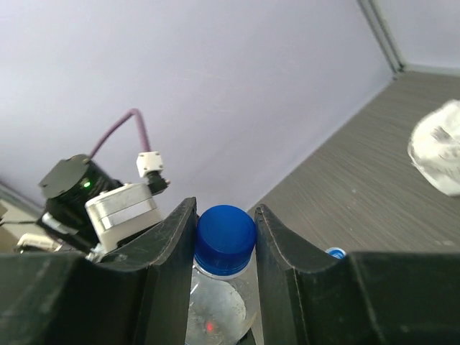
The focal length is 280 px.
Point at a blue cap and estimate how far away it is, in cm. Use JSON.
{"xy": [226, 229], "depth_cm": 13.1}
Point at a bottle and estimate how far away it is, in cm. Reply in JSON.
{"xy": [216, 254], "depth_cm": 12.4}
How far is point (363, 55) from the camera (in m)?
0.795
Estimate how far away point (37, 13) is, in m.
0.608
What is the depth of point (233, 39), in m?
0.710
